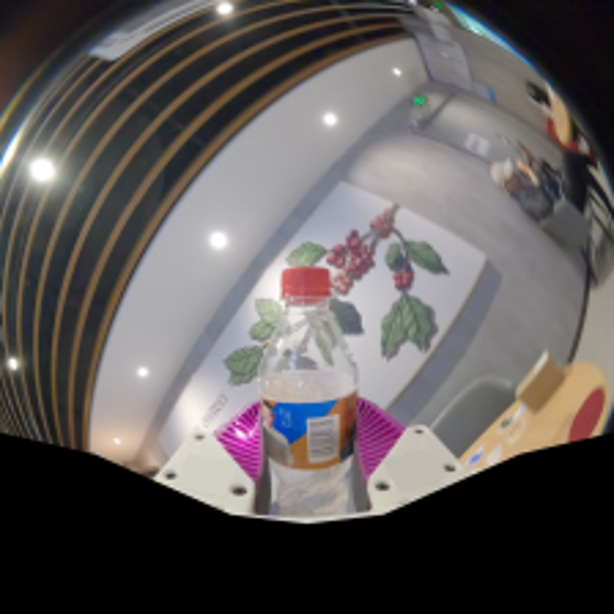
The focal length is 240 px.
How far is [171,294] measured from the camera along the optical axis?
1648 mm

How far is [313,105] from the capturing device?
4.624ft

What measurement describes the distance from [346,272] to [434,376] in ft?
2.768

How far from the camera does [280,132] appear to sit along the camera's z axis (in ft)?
4.742

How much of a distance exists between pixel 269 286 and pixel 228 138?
3.768ft

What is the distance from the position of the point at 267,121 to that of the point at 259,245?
102.2cm

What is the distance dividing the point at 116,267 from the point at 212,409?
4.534 ft

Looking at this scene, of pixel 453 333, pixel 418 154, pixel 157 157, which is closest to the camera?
pixel 453 333

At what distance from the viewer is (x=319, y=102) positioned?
1.415 m

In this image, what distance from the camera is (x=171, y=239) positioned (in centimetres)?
143.6

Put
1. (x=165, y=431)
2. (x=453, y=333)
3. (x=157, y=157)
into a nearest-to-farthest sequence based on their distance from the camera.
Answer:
(x=453, y=333)
(x=157, y=157)
(x=165, y=431)

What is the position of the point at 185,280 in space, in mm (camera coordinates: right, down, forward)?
(-941, -192, 1674)

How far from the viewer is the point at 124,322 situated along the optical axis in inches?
58.12

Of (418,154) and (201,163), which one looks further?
(418,154)

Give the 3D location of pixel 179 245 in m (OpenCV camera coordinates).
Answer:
(-0.909, -0.431, 1.499)

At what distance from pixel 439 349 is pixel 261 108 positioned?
6.458ft

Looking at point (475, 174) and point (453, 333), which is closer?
point (453, 333)

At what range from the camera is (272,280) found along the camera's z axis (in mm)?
1784

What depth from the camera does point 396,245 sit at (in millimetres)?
1427

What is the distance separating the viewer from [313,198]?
1865mm

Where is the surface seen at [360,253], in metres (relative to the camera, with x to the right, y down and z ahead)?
(0.348, -0.342, 1.521)

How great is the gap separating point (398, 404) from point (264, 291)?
47.90 inches

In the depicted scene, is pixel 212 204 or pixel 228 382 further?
pixel 228 382
